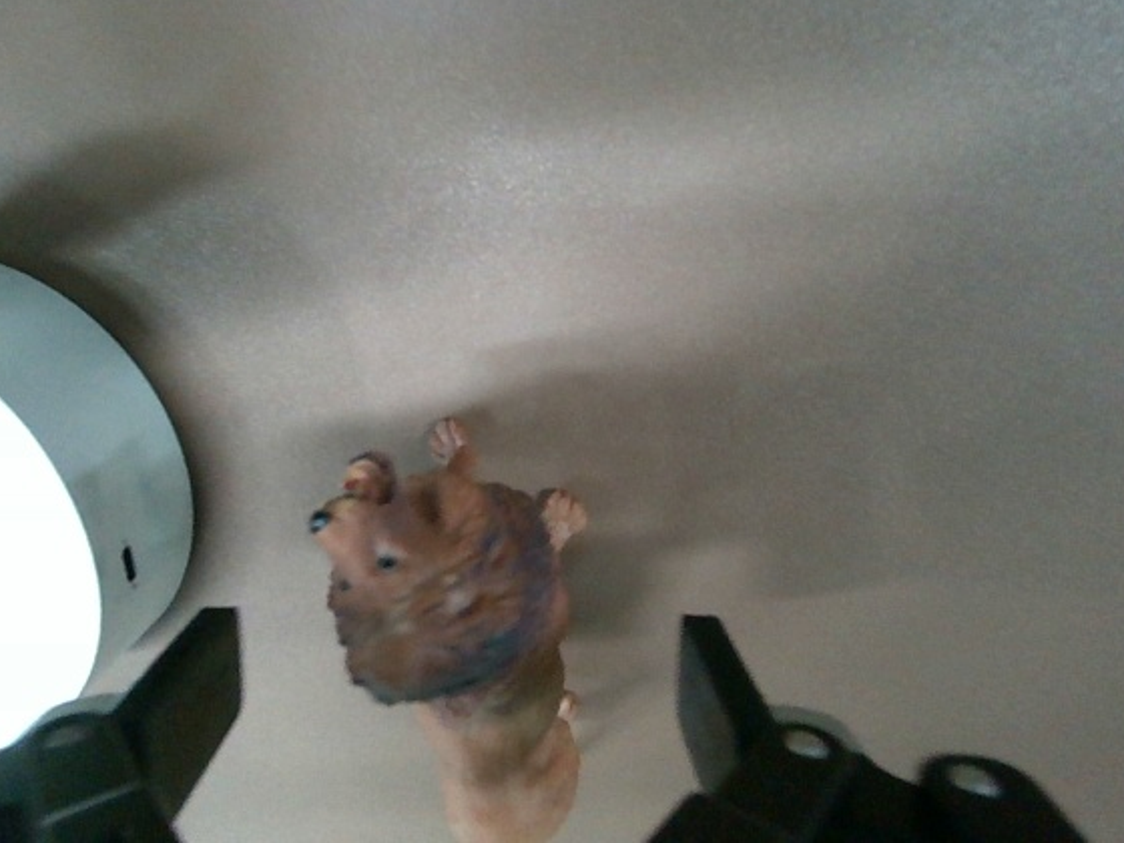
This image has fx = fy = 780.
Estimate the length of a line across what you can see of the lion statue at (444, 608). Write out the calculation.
Real size ≈ 7.0 cm
Edge pixels: (439, 773), (450, 418)
Size in the image = √((450 − 439)² + (773 − 418)²) = 355 px
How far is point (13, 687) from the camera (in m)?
0.18
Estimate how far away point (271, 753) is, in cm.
21.5
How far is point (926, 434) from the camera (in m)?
0.16
